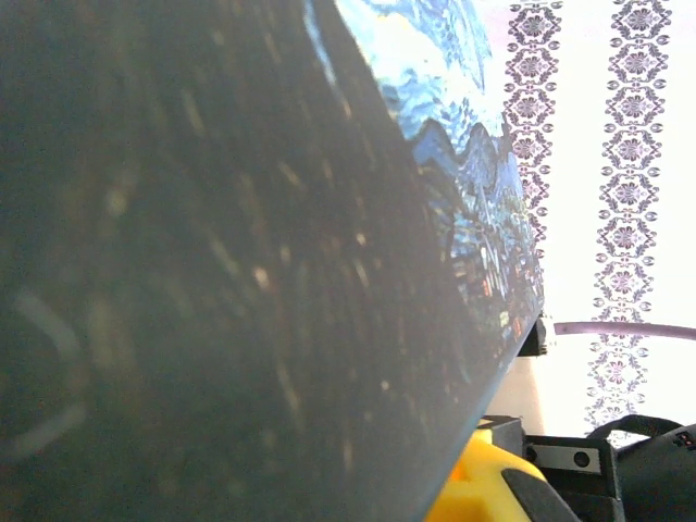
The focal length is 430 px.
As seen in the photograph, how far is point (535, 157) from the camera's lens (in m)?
0.600

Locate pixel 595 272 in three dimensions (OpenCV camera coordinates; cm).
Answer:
(34.3, 1.1, 57.2)

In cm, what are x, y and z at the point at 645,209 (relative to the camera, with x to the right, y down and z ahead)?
(40.3, -7.3, 56.0)

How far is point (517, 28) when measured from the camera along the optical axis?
0.615 metres

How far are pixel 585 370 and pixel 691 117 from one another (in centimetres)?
35.7

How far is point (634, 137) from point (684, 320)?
0.812 ft

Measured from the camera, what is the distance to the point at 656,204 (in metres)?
0.557

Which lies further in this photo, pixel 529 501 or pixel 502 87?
pixel 502 87

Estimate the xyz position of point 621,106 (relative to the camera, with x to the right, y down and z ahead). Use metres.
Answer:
(0.381, -0.215, 0.574)

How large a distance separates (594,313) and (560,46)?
377 mm

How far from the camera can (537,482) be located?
0.194 feet

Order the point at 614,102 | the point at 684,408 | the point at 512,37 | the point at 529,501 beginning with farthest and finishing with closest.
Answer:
the point at 512,37
the point at 614,102
the point at 684,408
the point at 529,501

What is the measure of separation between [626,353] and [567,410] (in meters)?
0.107

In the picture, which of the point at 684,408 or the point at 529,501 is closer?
the point at 529,501

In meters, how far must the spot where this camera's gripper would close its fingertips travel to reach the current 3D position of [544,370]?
0.149

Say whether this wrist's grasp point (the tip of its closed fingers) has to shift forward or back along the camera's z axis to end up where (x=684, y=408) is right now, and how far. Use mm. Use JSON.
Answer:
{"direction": "forward", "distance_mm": 440}

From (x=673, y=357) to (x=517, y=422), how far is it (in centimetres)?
52.4

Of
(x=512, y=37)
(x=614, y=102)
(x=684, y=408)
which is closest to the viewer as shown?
(x=684, y=408)

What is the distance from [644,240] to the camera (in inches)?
21.98

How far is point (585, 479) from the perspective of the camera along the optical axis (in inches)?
6.60

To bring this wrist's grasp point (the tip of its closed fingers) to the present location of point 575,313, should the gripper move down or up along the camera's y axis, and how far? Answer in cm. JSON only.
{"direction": "down", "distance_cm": 3.2}

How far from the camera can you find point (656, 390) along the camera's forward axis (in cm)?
54.4

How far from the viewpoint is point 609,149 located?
22.67 inches

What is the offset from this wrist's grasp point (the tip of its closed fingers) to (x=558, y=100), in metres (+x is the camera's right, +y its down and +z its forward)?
(0.305, -0.265, 0.502)

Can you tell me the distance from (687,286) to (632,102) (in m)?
0.254

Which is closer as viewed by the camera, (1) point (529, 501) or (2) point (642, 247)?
(1) point (529, 501)

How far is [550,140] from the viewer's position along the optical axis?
0.596 meters
